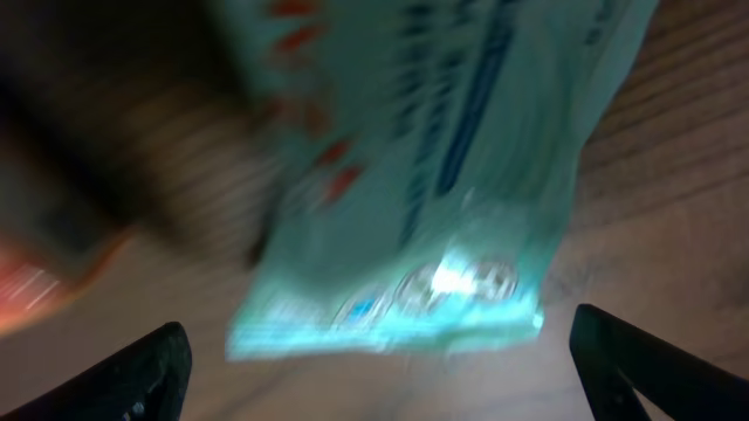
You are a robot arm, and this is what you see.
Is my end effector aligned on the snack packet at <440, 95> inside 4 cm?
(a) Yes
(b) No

(b)

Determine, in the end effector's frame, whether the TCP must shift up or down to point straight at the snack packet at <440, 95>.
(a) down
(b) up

(b)

